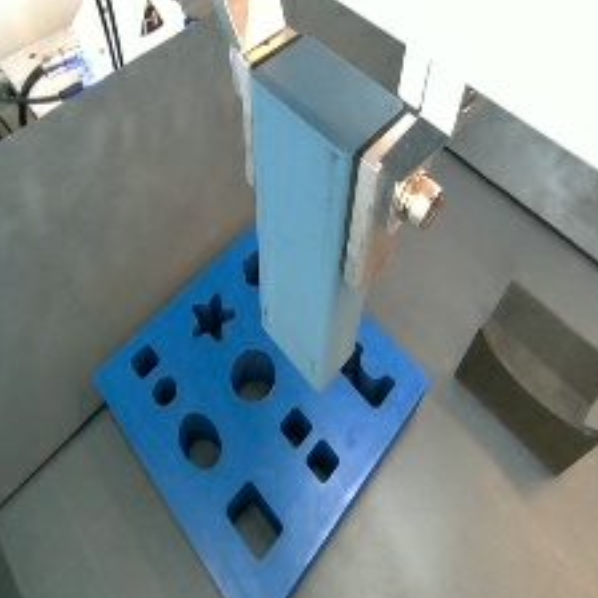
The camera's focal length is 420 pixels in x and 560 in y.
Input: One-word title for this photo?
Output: Shape-sorting
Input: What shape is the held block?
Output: A long rectangular prism
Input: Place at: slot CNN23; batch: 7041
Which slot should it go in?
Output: Slot CNN23
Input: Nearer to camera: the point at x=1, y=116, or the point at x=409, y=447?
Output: The point at x=409, y=447.
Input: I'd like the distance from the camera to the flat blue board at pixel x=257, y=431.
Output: About 371 mm.
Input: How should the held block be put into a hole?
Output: Line its end up with a matching hole and lower it gently straight down.
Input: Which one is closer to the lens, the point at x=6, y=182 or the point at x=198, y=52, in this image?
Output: The point at x=6, y=182.
